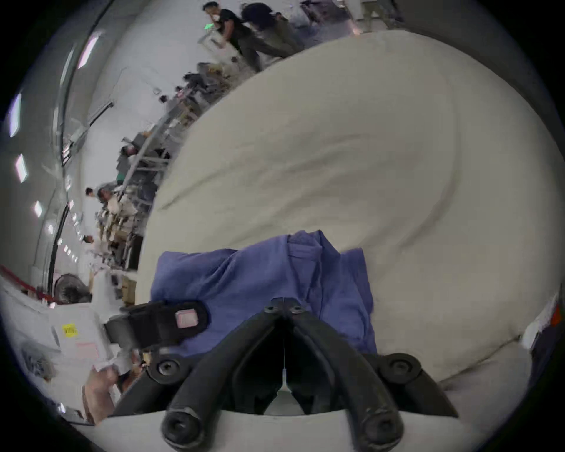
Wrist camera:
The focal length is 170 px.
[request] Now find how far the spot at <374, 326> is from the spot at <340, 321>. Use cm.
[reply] Approximately 8.2 centimetres.
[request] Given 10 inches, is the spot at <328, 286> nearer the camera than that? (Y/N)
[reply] Y.
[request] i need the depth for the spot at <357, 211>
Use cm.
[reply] 22.4 centimetres.
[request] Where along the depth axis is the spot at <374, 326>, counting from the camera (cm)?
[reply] Approximately 16.0 centimetres.
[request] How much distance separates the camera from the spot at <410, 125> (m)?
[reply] The camera is 0.211 metres from the spot at <410, 125>.
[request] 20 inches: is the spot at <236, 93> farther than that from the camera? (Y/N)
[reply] Y.
